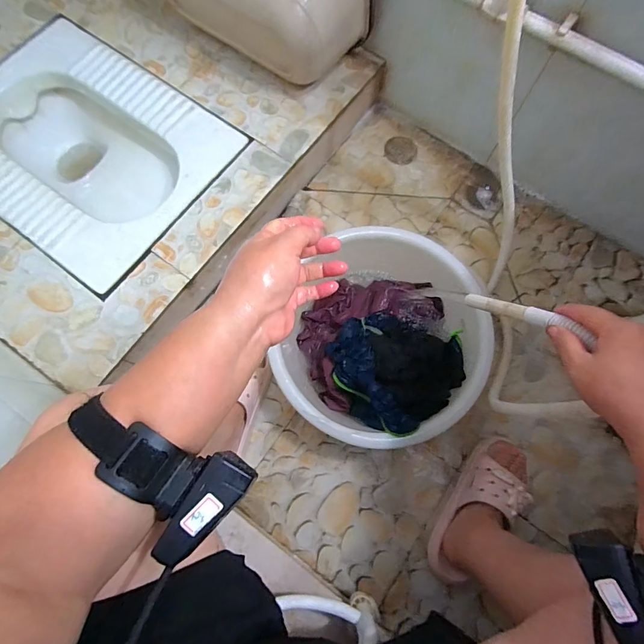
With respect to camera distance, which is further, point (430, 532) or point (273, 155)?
point (273, 155)

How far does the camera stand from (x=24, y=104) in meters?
0.819

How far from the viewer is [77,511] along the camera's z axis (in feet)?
0.684

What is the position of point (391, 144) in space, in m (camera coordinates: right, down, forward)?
(0.162, -0.415, 0.895)

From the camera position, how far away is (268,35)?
682 millimetres

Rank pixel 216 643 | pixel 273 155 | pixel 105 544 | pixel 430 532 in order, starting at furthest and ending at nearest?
pixel 273 155 > pixel 430 532 > pixel 216 643 > pixel 105 544

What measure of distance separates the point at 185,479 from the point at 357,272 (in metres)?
0.574

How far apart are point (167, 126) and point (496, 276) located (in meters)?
0.731

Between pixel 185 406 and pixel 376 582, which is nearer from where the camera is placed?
pixel 185 406

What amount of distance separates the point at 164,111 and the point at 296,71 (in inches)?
11.13

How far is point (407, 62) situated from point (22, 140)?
0.861 metres

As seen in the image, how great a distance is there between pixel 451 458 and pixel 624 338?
0.486 m

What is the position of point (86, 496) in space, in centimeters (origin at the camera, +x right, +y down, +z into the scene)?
(-12.9, 9.6, 21.1)

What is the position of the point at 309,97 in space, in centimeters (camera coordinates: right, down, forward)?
(-2.5, -46.0, 78.7)

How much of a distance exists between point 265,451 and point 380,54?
2.795 ft

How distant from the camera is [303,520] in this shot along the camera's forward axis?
0.669m

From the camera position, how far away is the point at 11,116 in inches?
32.06

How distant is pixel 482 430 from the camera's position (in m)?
0.707

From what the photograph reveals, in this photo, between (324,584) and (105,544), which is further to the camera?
(324,584)

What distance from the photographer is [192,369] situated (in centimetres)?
23.7

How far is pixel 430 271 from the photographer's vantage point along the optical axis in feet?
2.408

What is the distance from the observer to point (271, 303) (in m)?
0.257

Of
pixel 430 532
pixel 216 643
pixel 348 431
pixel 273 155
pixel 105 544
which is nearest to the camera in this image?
pixel 105 544
